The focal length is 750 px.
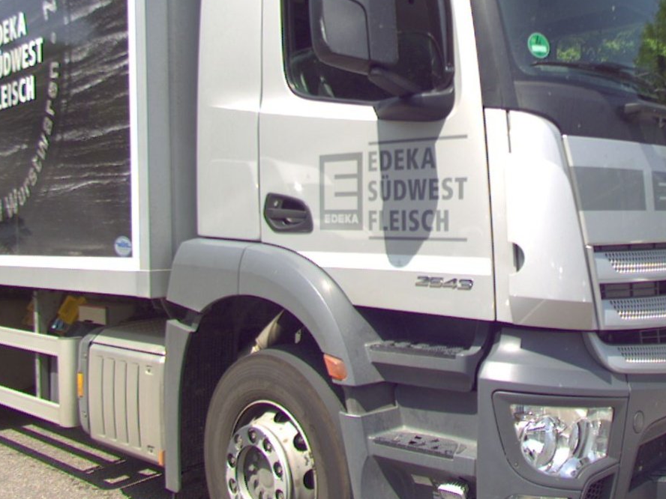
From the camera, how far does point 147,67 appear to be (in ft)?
11.6

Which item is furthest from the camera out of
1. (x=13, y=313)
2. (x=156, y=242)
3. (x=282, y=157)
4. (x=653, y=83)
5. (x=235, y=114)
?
(x=13, y=313)

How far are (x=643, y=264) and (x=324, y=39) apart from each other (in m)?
1.58

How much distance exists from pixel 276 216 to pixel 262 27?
2.64 feet

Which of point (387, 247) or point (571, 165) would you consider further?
point (387, 247)

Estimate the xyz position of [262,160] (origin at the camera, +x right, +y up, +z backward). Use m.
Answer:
(-0.28, 0.36, -3.19)

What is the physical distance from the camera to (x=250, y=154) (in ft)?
10.5

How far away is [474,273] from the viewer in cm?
252

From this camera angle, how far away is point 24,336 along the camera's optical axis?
6.17 meters

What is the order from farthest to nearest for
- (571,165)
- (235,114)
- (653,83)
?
(235,114), (653,83), (571,165)

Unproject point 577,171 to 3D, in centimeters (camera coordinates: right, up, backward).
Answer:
(76, 23, -222)

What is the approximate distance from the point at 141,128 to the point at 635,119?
2239 millimetres

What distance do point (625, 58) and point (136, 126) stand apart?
222 cm

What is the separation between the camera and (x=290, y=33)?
10.1 feet

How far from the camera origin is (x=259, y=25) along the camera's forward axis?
321cm

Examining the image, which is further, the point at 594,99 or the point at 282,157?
the point at 282,157

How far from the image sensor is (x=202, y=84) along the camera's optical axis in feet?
12.2

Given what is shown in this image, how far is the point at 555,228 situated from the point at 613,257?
0.75 ft

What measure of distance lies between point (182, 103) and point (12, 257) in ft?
6.26

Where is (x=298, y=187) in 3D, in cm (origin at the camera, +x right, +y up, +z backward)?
(-13, 24, -299)

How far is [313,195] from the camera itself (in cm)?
296

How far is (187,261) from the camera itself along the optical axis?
341cm
